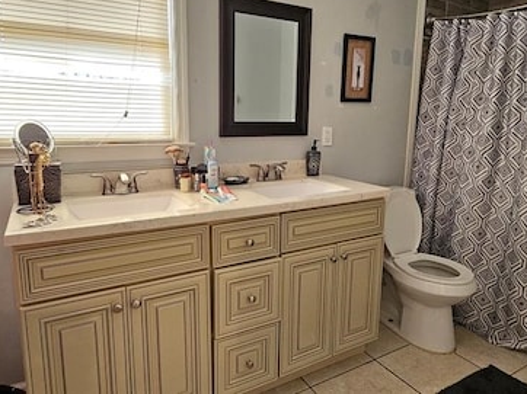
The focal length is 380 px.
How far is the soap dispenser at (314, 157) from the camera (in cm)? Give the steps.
Edge pixels: (314, 139), (314, 176)
Actual span ≈ 21.3 cm
Span in the image = 176 - 139 = 37 px
Depth = focal length * actual span / span in the image = 380 * 21.3 / 37 = 218.8 cm
